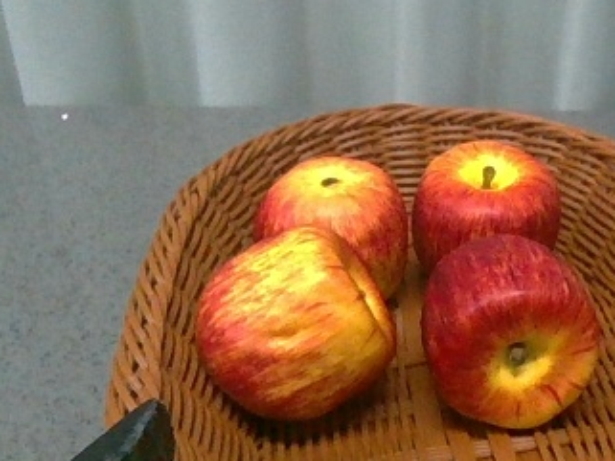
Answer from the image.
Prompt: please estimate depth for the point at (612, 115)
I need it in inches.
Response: 23.8 in.

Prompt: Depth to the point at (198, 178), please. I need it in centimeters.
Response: 36.5 cm.

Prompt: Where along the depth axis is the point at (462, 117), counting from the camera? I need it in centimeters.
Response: 42.1 cm.

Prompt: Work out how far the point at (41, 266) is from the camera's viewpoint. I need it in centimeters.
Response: 42.9 cm.

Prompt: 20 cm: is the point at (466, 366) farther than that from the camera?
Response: Yes.

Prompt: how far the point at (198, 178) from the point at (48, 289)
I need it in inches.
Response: 4.2 in.

